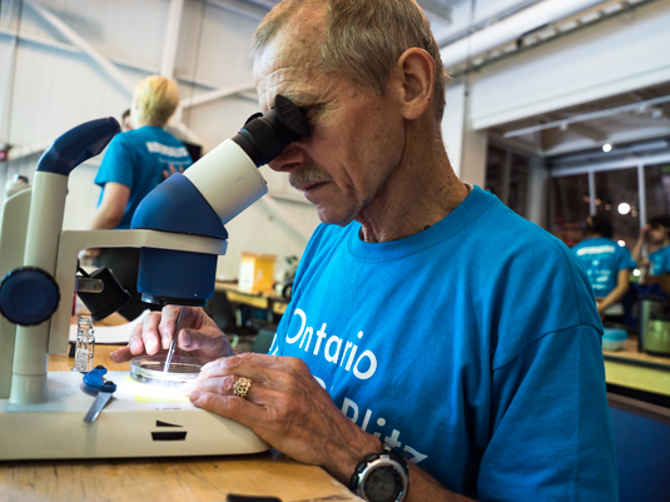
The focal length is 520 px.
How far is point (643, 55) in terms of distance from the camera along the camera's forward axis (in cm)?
461

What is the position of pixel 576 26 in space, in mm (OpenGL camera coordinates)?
(2410, 2235, -5144)

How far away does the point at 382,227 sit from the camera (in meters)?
0.92

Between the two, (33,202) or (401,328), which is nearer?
(33,202)

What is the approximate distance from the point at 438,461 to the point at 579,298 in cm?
29

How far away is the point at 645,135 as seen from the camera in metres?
6.49

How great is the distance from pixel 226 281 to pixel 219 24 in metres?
3.11

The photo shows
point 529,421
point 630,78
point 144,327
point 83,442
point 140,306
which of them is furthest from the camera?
point 630,78

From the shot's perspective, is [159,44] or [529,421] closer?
[529,421]

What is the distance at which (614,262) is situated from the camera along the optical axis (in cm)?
440

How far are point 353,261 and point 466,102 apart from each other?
6.12 metres

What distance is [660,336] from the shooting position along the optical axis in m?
2.26

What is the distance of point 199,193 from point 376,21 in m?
0.40

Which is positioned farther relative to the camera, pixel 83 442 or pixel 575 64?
pixel 575 64

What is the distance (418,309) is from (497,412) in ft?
0.60

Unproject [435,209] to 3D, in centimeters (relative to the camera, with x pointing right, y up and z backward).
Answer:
(17, 7, -89)

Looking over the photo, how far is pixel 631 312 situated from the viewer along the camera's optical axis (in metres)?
4.40

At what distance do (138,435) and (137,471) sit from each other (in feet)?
0.13

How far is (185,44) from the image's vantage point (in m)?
5.83

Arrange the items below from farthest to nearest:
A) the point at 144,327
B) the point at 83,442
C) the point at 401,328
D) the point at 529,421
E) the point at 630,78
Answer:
the point at 630,78 > the point at 144,327 > the point at 401,328 > the point at 529,421 > the point at 83,442

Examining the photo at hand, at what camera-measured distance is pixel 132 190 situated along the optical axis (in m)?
2.17

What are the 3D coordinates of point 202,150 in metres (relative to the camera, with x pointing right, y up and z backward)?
(-1.50, 1.13, -5.83)

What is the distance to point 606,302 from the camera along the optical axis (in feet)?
13.9
